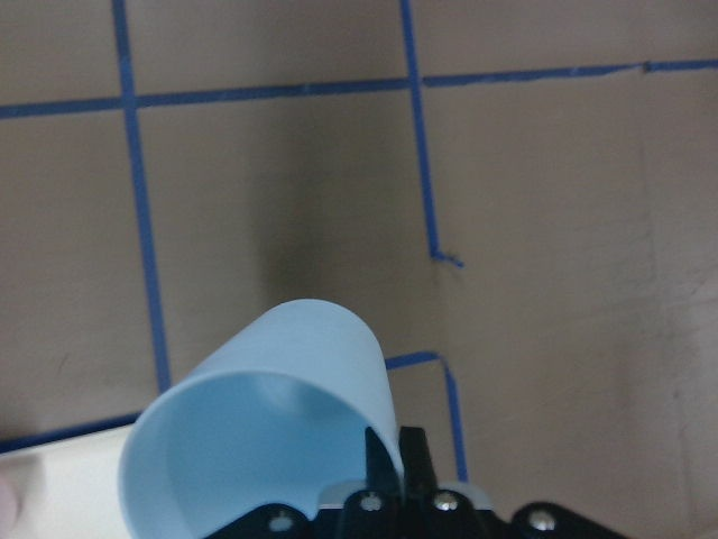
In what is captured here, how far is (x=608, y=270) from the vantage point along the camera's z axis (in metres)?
0.52

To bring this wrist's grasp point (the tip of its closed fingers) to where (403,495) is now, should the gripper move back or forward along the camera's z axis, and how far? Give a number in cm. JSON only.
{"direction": "back", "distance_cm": 3.2}

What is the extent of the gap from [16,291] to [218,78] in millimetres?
227

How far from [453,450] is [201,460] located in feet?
1.17

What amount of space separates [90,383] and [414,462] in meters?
0.35

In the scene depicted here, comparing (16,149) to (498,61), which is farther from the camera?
(498,61)

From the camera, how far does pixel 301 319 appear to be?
0.18 metres

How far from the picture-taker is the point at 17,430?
0.39 meters

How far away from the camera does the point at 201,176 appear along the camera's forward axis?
424 millimetres

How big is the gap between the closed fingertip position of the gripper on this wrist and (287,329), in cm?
5.3

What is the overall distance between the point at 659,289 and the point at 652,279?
13mm

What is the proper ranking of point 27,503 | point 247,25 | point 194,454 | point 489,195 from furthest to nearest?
point 489,195 > point 247,25 > point 27,503 > point 194,454

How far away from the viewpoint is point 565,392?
50.2cm

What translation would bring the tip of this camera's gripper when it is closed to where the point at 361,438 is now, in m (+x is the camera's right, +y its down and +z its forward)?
(-0.012, 0.002, 0.026)

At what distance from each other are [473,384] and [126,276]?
1.026 feet

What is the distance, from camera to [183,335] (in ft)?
1.37

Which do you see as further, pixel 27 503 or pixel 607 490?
pixel 607 490

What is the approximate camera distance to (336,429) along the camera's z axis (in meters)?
0.19

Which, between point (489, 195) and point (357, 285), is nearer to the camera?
point (357, 285)

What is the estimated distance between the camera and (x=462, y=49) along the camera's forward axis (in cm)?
48.2

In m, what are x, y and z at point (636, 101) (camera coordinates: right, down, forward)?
(0.280, -0.173, 0.529)

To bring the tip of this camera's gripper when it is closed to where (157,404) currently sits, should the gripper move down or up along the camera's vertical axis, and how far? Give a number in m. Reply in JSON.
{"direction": "up", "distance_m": 0.022}

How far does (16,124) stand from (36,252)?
98 millimetres

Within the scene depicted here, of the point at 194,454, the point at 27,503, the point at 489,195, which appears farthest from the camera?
the point at 489,195

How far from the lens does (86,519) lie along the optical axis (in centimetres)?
39.4

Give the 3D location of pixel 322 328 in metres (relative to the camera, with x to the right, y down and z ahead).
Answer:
(-0.013, 0.019, 0.170)

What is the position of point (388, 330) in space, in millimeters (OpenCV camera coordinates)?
(24, 52, 460)
